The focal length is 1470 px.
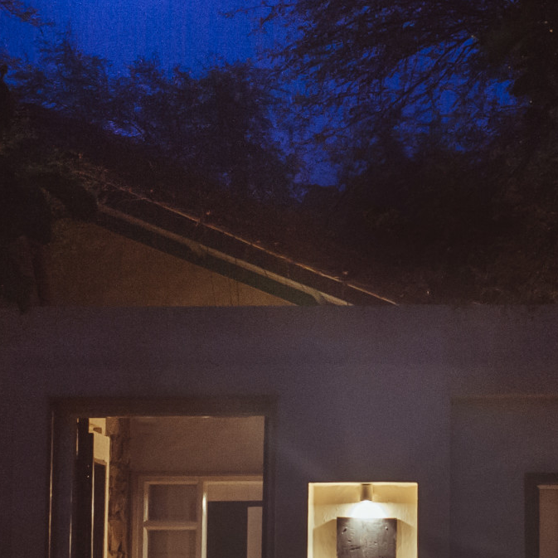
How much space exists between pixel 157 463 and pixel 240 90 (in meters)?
17.6

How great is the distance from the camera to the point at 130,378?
7.77 meters

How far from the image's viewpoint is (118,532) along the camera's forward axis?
10.8m

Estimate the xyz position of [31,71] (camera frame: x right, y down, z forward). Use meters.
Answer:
(-3.19, -2.66, 19.43)

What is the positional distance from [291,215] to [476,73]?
11.3ft

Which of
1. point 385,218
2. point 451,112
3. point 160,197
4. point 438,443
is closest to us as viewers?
point 438,443

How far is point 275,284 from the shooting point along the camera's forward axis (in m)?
10.3

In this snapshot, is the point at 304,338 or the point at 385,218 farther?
the point at 385,218

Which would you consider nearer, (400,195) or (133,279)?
(133,279)

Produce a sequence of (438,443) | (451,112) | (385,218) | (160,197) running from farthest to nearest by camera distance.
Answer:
(385,218)
(451,112)
(160,197)
(438,443)

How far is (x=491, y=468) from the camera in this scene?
7682 millimetres

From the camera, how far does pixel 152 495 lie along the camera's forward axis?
37.2ft

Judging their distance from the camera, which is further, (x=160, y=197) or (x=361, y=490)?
(x=160, y=197)

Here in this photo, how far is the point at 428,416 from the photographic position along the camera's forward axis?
25.0ft

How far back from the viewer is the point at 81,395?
7763 millimetres

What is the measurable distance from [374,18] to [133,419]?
13.6 feet

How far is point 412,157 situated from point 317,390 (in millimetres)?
12529

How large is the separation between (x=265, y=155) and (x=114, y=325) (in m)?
19.5

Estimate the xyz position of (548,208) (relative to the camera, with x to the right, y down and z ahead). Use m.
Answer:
(1.95, -0.51, 10.54)

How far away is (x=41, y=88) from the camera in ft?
70.1

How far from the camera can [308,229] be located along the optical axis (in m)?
13.3

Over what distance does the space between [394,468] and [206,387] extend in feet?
3.52

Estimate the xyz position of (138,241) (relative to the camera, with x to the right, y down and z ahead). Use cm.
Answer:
(-102, -27, 1079)
